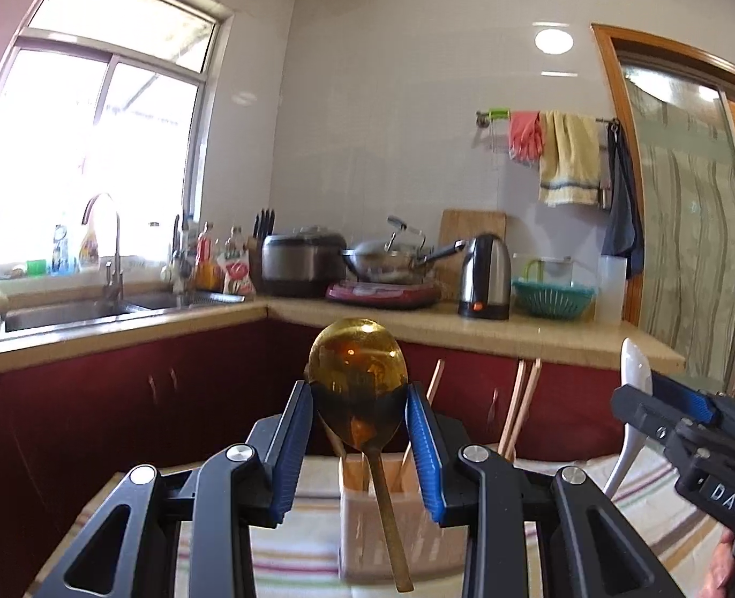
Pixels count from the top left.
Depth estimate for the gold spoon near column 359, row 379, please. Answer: 4.4 inches
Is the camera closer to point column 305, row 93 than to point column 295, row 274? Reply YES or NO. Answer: NO
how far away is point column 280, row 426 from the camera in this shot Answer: 3.4 inches
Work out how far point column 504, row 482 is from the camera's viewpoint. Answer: 2.4 inches
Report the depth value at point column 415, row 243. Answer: 38.4 inches
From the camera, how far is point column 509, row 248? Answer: 45.1 inches
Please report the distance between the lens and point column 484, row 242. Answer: 31.4 inches
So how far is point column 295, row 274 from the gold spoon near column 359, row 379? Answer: 39.1 inches
